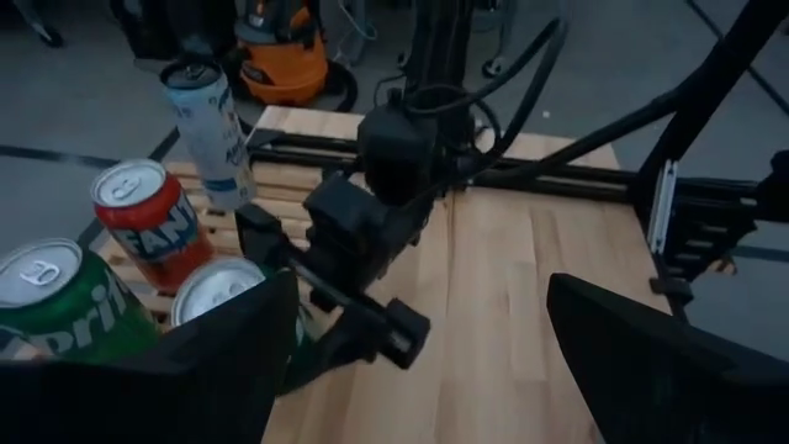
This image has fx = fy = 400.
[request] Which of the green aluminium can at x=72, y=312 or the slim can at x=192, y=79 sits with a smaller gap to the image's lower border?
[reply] the green aluminium can
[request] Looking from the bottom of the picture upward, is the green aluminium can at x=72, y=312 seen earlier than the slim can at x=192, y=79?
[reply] yes
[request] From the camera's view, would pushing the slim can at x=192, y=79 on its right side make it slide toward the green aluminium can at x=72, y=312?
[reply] yes
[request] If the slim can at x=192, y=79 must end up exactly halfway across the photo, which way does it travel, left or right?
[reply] right
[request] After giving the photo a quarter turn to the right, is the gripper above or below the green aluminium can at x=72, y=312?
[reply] below
